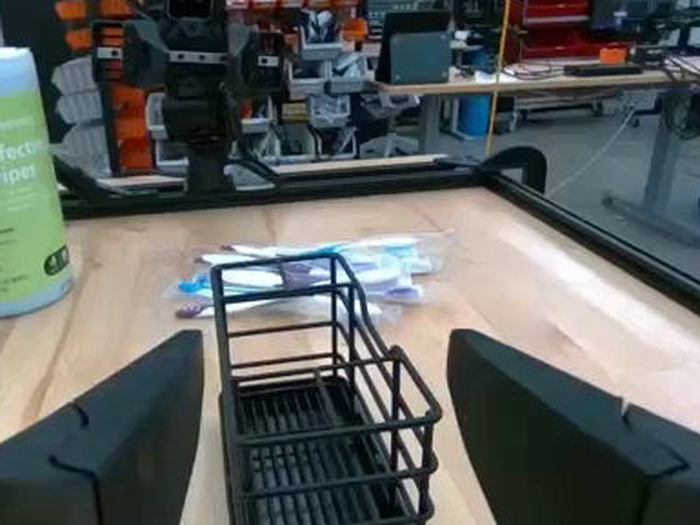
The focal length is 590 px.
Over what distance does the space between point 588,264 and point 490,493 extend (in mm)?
537

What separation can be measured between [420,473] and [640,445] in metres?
0.184

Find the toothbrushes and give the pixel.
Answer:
(311, 273)

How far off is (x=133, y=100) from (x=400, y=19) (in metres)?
1.228

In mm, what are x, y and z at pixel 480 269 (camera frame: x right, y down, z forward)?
(120, 6, 576)

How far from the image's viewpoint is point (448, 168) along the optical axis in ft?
2.803

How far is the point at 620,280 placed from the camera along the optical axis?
1.838 ft

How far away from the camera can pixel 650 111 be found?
5.014 metres

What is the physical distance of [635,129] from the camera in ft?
16.498

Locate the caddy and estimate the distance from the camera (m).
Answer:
[311,402], 0.375 m

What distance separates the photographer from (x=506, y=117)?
4.970 m

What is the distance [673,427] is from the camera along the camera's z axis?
0.075 metres

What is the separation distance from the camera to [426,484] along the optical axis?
24.9 centimetres

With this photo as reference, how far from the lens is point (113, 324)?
1.532ft

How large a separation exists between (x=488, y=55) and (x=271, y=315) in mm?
3064

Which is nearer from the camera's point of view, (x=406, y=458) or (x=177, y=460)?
(x=177, y=460)

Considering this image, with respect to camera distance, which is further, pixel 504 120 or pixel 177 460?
pixel 504 120

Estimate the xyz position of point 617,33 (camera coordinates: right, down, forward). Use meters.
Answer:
(2.028, -1.765, 4.793)

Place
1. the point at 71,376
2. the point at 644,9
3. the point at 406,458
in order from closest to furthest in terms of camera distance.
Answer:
the point at 406,458 < the point at 71,376 < the point at 644,9
